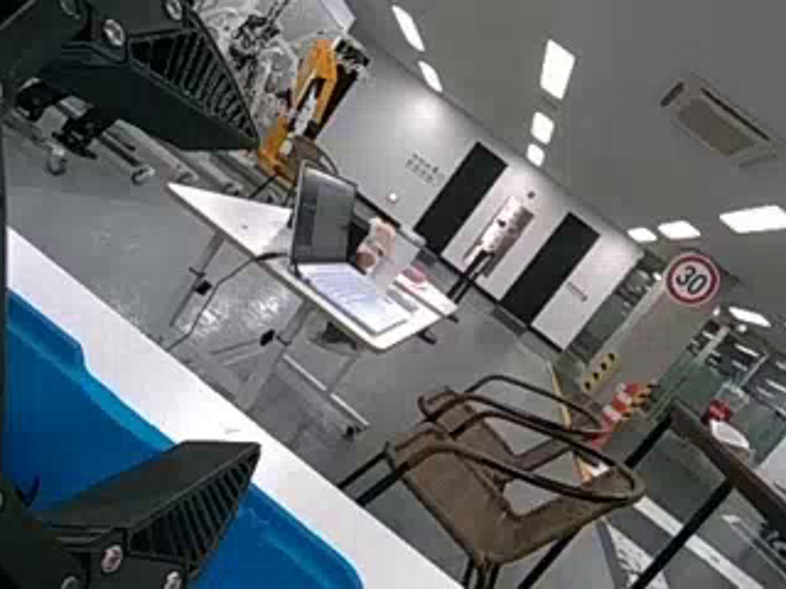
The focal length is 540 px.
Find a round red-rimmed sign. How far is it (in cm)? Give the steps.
Position in the image: (691, 278)
Endpoints: (666, 279), (718, 279)
Size in pixels = 718 - 666 = 52 px
Actual size ~ 44.6 cm
Distance = focal length * actual size / size in pixels = 540 * 44.6 / 52 = 463.2 cm
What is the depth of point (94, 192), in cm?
272.7
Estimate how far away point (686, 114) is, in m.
4.048
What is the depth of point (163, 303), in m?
2.264
